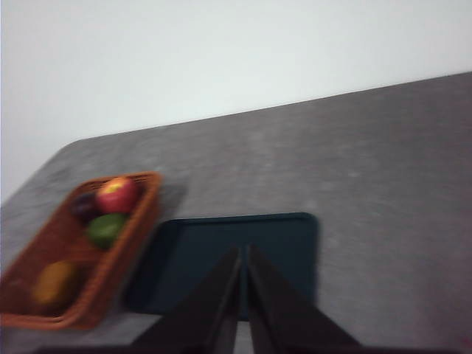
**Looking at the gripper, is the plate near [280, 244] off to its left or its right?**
right

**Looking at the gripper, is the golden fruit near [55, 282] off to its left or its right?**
left

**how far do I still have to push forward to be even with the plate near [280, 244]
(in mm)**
about 285 millimeters

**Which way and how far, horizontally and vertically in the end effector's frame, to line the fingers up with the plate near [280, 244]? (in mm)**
right: 52 millimeters; down: 179 millimeters

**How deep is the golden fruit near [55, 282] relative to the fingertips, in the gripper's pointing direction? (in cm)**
about 27.1 centimeters

